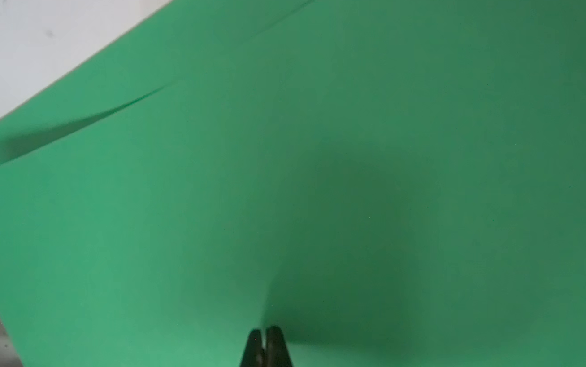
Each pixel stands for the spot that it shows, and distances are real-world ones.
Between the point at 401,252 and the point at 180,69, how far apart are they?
8.9 centimetres

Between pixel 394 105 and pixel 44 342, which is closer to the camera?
pixel 394 105

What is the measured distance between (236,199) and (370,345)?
0.199ft

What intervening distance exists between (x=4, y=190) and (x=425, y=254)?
149 millimetres

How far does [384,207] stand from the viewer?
93mm

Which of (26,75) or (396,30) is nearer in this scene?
(396,30)

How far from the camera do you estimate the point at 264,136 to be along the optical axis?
9.4 centimetres

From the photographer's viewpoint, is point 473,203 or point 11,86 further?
point 11,86

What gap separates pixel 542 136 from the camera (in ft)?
0.275

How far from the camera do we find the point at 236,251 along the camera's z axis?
10.2 centimetres

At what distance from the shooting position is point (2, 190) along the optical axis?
0.104 m

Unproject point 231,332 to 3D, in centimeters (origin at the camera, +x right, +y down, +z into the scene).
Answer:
(-2.2, 4.9, 10.8)

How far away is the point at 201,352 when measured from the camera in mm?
111

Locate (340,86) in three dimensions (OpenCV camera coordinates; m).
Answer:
(0.013, -0.026, 0.089)

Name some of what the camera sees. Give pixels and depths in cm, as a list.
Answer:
- top green sheet (400, 119): 8.8 cm

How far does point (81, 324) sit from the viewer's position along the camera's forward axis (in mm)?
114

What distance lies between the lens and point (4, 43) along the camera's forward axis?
0.108m

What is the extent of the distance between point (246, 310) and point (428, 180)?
0.070 meters
